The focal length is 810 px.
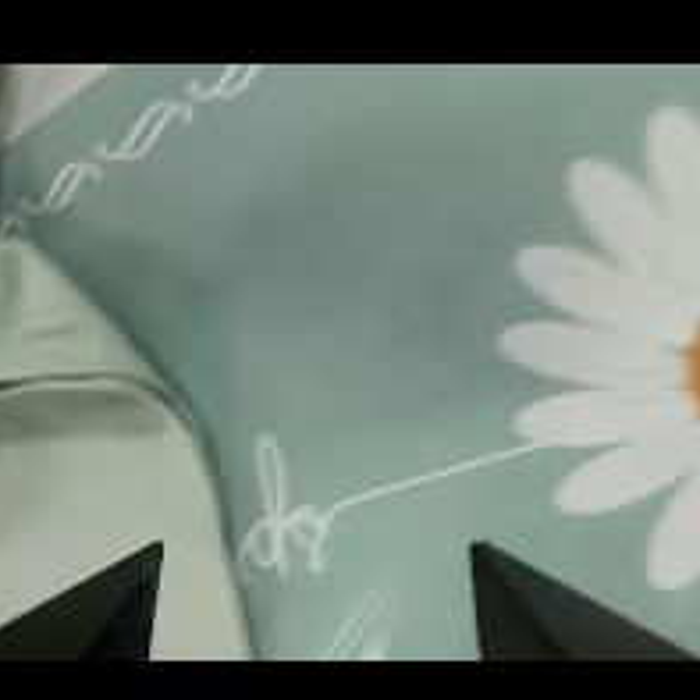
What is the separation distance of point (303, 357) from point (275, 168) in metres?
0.06

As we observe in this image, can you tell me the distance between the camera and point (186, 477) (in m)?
0.27

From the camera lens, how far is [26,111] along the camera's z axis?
0.853 feet

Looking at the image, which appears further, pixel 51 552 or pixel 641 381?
pixel 51 552

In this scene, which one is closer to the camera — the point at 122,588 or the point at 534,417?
the point at 122,588

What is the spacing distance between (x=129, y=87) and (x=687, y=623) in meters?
0.22

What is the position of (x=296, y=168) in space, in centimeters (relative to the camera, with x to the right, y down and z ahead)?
(-1.5, -5.0, 23.1)

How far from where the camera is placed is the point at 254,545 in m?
0.27

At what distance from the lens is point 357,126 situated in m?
0.22

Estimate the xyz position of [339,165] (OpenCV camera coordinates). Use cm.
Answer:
(-0.3, -5.0, 22.6)

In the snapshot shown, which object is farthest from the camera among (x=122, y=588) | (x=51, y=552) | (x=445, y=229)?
(x=51, y=552)

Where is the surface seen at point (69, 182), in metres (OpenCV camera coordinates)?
(-0.089, -0.053, 0.260)

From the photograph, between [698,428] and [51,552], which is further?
[51,552]

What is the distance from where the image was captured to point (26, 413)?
29.2 centimetres

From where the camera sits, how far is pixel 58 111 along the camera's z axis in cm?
25.5

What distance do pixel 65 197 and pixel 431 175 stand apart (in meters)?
0.12

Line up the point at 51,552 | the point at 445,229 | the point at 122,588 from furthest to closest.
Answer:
the point at 51,552, the point at 445,229, the point at 122,588

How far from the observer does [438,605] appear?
0.25m

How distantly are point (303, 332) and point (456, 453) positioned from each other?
5.7 centimetres

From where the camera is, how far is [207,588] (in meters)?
0.28

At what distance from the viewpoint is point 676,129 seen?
0.19 m

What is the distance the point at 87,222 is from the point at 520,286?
139 millimetres

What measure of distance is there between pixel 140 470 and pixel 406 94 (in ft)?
0.51
